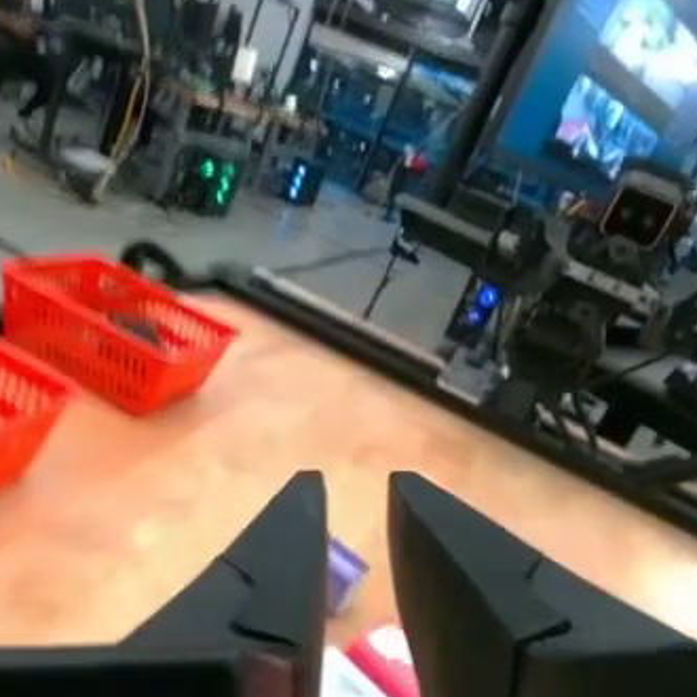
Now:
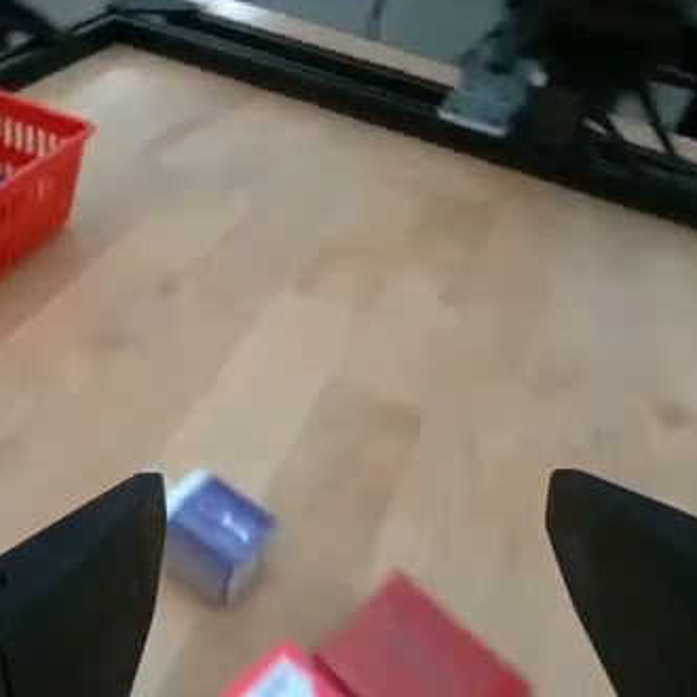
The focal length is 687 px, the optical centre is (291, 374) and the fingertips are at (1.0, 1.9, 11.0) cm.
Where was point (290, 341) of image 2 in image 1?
[350, 490]
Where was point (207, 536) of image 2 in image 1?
[329, 563]
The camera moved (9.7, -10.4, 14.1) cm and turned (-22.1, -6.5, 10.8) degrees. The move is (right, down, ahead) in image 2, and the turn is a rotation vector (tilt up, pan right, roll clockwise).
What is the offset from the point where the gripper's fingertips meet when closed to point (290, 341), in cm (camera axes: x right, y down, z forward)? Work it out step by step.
Same point in image 1: (350, 490)
Lens distortion: small
Without the rotation = (350, 490) rotated by (22.1, 6.5, -10.8) degrees = (427, 201)
Parallax in y = 201 - 341 = -140 px
Pixels from centre = 201 - 374 = -173 px
Depth = (focal length * move down - pixels from centre * move ahead) / parallax = (687 * (-10.4) - (-173) * 14.1) / (-140) = (-7144.8 - (-2439.3)) / (-140) = -4705.5 / (-140) = 33.6 cm
Right of the camera = (x - centre x) * depth / focal length = (290 - 291) * 33.6 / 687 = 0.0 cm
Down from the camera = (y - centre y) * depth / focal length = (341 - 374) * 33.6 / 687 = -1.6 cm
From the fingertips = (right, down, depth) - fingertips = (0.0, -1.6, 33.6) - (1.0, 1.9, 11.0) = (-1.0, -3.5, 22.6) cm
Between the fingers? no
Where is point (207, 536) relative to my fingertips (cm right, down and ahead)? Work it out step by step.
Same point in image 1: (329, 563)
Lens distortion: small
Without the rotation = (329, 563) rotated by (22.1, 6.5, -10.8) degrees = (416, 277)
Parallax in y = 277 - 536 = -259 px
Pixels from centre = 277 - 374 = -97 px
Depth = (focal length * move down - pixels from centre * move ahead) / parallax = (687 * (-10.4) - (-97) * 14.1) / (-259) = (-7144.8 - (-1367.7)) / (-259) = -5777.1 / (-259) = 22.3 cm
Right of the camera = (x - centre x) * depth / focal length = (207 - 291) * 22.3 / 687 = -2.7 cm
Down from the camera = (y - centre y) * depth / focal length = (536 - 374) * 22.3 / 687 = 5.3 cm
From the fingertips = (right, down, depth) - fingertips = (-2.7, 5.3, 22.3) - (1.0, 1.9, 11.0) = (-3.7, 3.4, 11.3) cm
Between the fingers? no
